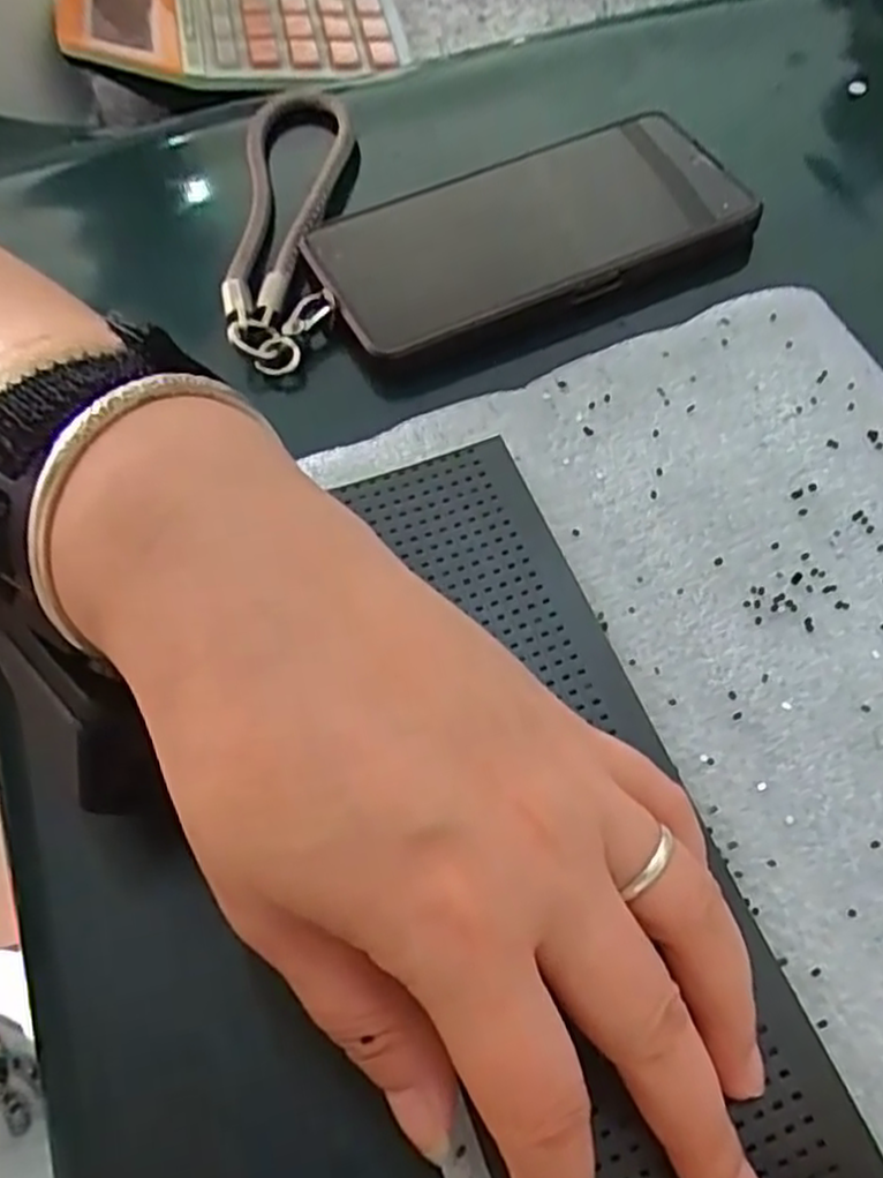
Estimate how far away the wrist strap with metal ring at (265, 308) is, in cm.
32.4
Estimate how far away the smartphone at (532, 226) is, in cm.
31.6
